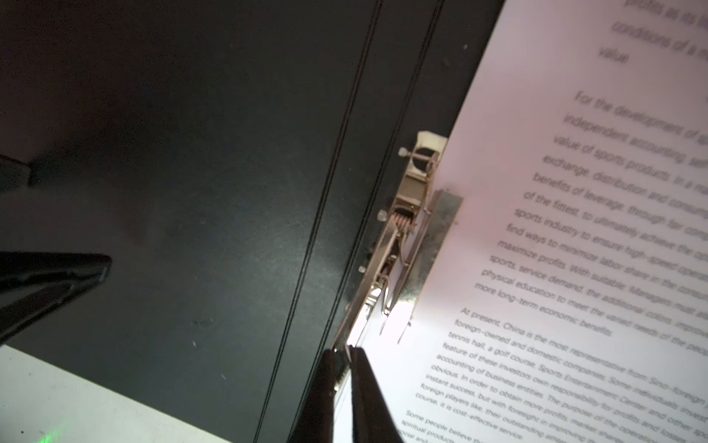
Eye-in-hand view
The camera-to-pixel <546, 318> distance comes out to 4.2 inches.
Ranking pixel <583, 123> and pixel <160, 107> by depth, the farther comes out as pixel <160, 107>.
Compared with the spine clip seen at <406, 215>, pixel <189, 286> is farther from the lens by 1.1 inches.
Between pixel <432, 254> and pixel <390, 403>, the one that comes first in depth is pixel <432, 254>.
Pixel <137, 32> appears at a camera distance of 3.9 inches.
